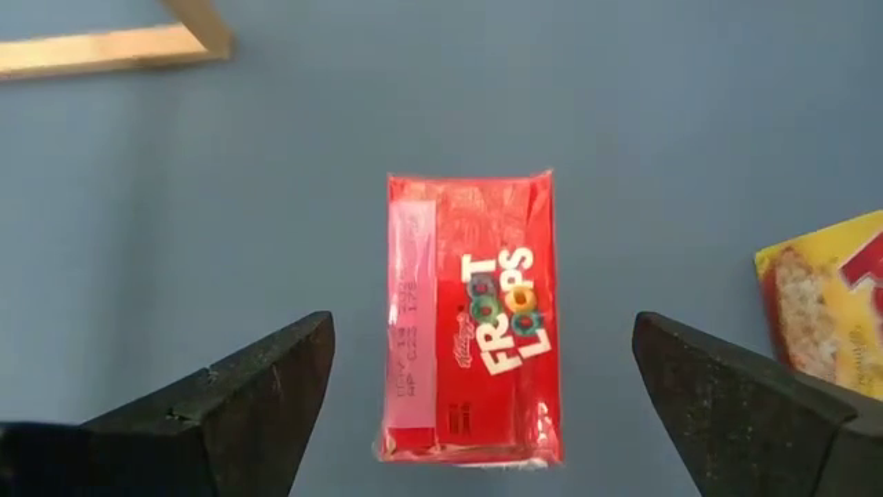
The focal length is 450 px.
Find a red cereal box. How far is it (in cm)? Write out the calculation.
Location: (473, 394)
Edge pixels: (469, 178), (469, 464)
Apparent size = 464 − 178 = 286 px
True size ≈ 6.8 cm
Depth = focal length × true size ÷ apparent size = 450 × 6.8 ÷ 286 = 10.7 cm
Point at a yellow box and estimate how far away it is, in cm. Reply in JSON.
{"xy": [820, 269], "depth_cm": 17.4}
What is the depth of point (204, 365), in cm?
23.4
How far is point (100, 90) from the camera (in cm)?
27.4
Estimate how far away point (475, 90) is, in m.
0.252
